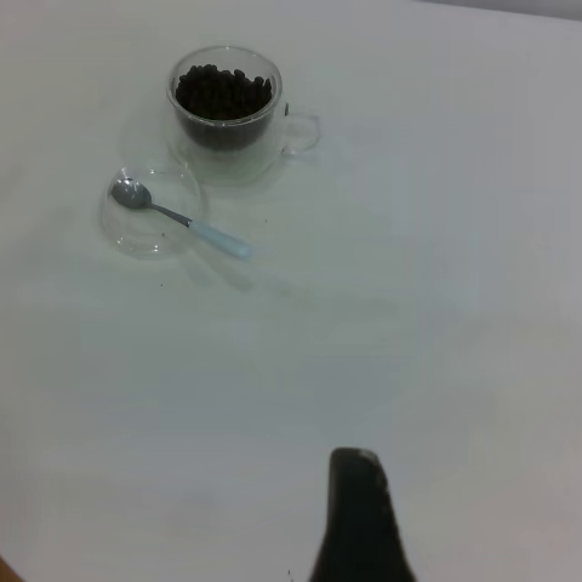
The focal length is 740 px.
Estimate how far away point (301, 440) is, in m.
0.486
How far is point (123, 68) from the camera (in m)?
0.672
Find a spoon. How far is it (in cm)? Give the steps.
Location: (127, 190)
Edge pixels: (114, 184), (245, 258)
Span in the image = √((245 - 114)² + (258 - 184)²) = 150 px
Actual span ≈ 12.4 cm
Distance = focal length · actual span / span in the image = 740 · 12.4 / 150 = 61.2 cm
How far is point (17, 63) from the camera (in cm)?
67.3
